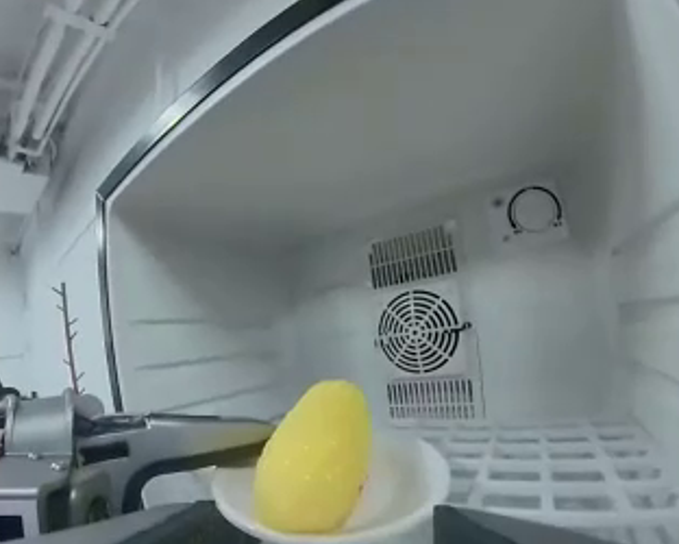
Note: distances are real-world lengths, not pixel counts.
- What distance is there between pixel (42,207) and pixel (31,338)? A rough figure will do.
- Around 141 cm.
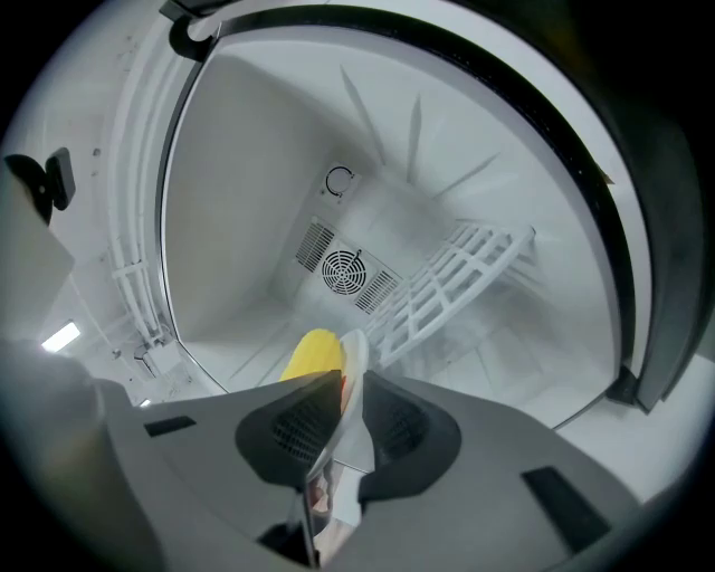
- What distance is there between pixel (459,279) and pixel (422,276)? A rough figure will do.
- Around 8 cm.
